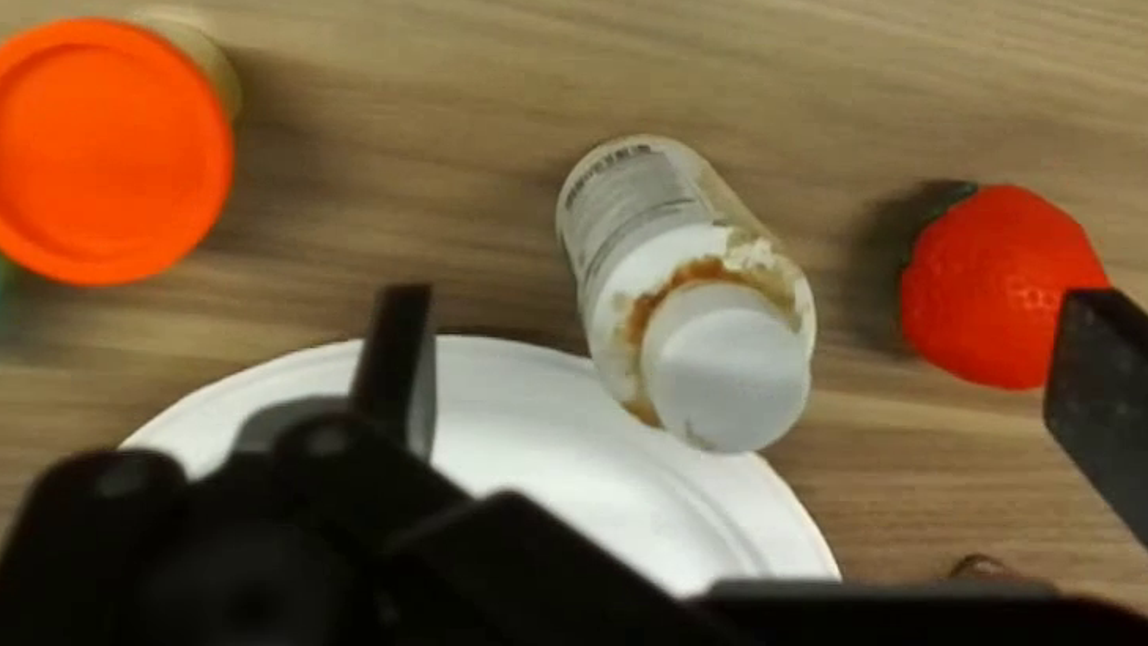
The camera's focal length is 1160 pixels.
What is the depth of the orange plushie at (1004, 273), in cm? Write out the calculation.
True size ≈ 4.4 cm
Edge pixels: (942, 368), (1050, 204)
Size in pixels = √((1050 − 942)² + (368 − 204)²) = 196 px
Distance from the camera = focal length × true size / size in pixels = 1160 × 4.4 / 196 = 26.0 cm
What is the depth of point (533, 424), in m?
0.27
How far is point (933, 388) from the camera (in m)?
0.30
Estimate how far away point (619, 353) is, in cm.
20.9
